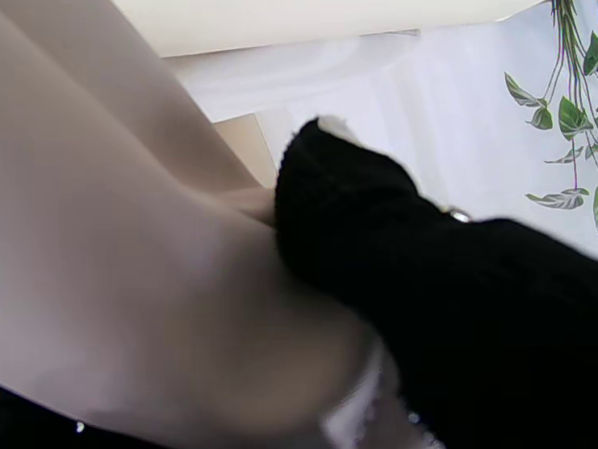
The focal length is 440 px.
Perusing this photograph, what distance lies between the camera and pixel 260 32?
0.463 m

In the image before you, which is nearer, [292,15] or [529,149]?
[292,15]

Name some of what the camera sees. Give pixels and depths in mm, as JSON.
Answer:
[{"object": "pale pouch", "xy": [73, 282], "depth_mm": 65}]

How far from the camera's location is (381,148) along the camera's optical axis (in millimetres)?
638

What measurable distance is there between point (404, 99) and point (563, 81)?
0.358 metres

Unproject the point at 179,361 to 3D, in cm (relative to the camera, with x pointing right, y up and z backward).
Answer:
(-1.9, -2.2, -6.8)

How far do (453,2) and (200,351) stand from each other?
2.139ft

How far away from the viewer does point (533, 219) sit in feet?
2.450

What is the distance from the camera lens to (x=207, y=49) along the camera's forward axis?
1.491 feet

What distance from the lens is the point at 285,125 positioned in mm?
541

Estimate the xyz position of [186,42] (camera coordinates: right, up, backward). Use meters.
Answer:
(-0.108, 0.173, -0.419)

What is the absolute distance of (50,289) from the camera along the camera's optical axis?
64 millimetres

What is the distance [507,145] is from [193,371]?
2.563 feet

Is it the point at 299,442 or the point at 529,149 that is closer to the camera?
the point at 299,442

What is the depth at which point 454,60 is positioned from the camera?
73.1cm

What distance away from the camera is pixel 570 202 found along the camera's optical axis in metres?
0.793

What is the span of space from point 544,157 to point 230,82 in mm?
567

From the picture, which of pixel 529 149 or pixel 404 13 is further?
pixel 529 149
